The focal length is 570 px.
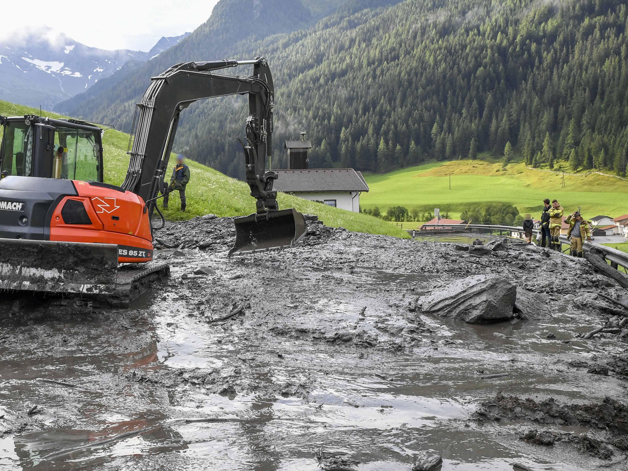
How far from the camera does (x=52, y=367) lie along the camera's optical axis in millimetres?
7255

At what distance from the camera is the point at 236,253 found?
1654cm

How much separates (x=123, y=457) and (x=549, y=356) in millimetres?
6377

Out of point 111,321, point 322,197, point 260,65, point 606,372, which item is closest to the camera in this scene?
point 606,372

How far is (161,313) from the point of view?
1046 centimetres

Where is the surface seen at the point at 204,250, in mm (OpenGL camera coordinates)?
(-3537, -499, -18450)

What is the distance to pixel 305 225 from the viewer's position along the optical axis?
16.4 metres

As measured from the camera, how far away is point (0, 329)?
8890 mm

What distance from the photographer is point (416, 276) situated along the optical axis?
15091 millimetres

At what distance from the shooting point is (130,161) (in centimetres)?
1246

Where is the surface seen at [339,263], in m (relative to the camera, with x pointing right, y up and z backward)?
(0.72, -0.81, -16.49)

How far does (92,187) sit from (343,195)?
192 feet

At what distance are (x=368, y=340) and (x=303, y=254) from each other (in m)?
9.03

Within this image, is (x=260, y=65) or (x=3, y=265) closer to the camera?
(x=3, y=265)

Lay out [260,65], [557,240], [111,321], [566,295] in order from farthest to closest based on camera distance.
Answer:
[557,240], [260,65], [566,295], [111,321]

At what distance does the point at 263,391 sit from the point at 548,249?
16.1 metres

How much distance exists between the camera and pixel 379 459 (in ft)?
16.8

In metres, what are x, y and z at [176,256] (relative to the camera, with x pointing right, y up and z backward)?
(-4.24, -0.65, -17.57)

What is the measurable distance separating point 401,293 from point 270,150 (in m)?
6.29

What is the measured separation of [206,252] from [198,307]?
285 inches

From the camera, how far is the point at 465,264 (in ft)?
55.5

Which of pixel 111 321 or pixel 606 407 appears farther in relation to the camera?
pixel 111 321
